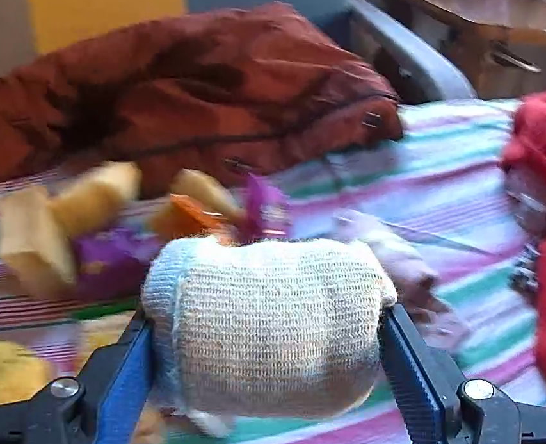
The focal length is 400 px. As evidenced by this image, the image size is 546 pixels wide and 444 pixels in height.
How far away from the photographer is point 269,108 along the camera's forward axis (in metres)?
0.36

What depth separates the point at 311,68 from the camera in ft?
1.17

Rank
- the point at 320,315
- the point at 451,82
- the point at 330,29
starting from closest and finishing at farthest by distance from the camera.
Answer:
the point at 320,315
the point at 451,82
the point at 330,29

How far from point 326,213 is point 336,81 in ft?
0.44

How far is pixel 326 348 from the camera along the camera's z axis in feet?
0.33

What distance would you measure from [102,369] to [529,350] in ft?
0.81

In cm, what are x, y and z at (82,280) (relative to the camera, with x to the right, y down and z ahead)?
(-13.0, 4.1, 24.5)

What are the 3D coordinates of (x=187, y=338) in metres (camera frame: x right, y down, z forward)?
(-0.022, 0.030, 0.098)

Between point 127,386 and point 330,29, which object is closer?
point 127,386

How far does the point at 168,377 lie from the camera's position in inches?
3.88

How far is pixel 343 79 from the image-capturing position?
355 mm

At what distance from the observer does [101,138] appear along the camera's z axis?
1.269ft

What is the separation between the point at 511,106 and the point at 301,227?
13.75 inches

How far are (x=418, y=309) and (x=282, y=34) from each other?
278mm

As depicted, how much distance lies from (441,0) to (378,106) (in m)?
0.69

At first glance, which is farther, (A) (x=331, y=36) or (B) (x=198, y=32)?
(A) (x=331, y=36)

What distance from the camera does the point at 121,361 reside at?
0.273ft

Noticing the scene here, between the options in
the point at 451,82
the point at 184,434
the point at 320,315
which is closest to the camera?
the point at 320,315

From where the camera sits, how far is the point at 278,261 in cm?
11.3

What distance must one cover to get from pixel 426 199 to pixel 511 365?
0.520 feet

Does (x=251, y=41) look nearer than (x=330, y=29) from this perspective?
Yes

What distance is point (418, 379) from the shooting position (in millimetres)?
79

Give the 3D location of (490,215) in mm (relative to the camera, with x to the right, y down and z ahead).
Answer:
(184, -4, 298)
